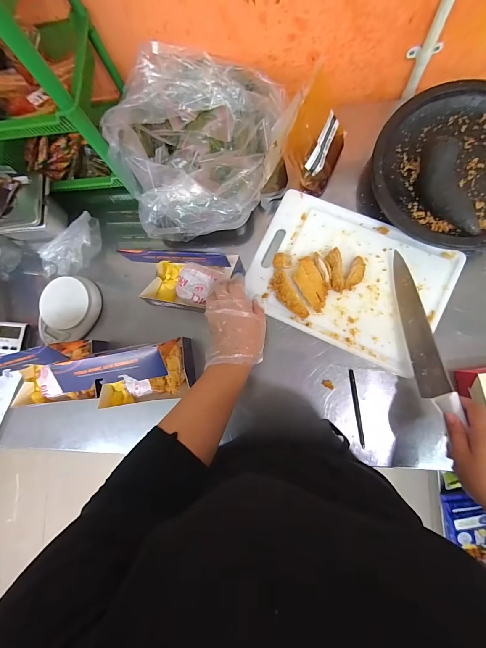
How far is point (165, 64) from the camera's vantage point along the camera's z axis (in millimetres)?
468

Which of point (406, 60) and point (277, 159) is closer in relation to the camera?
point (277, 159)

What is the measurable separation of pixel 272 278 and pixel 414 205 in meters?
0.279

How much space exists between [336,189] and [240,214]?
1.796 ft

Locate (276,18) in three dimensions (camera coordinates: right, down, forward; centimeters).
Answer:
(5.6, -50.9, 49.1)

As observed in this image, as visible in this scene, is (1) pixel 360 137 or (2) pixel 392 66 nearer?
(2) pixel 392 66

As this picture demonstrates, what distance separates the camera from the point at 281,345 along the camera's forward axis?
557 mm

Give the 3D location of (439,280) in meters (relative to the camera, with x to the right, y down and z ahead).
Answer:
(0.345, -0.077, 0.518)

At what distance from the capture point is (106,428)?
592 mm

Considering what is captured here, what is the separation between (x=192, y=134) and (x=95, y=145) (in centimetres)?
18.7

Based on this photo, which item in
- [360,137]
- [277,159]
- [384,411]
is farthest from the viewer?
[360,137]

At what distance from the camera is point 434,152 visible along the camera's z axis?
0.476 metres

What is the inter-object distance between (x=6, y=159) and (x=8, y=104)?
0.182 meters

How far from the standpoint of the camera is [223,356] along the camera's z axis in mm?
440

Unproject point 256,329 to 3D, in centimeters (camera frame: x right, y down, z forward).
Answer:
(2.1, 0.8, 45.2)

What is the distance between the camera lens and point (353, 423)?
521mm

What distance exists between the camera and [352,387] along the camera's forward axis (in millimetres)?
529

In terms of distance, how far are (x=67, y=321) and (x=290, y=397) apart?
467 millimetres

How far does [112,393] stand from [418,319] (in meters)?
0.562

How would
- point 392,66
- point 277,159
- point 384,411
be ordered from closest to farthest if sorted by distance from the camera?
point 277,159
point 384,411
point 392,66

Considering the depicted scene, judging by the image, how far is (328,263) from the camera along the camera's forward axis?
53.3 cm

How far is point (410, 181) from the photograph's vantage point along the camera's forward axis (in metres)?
0.528
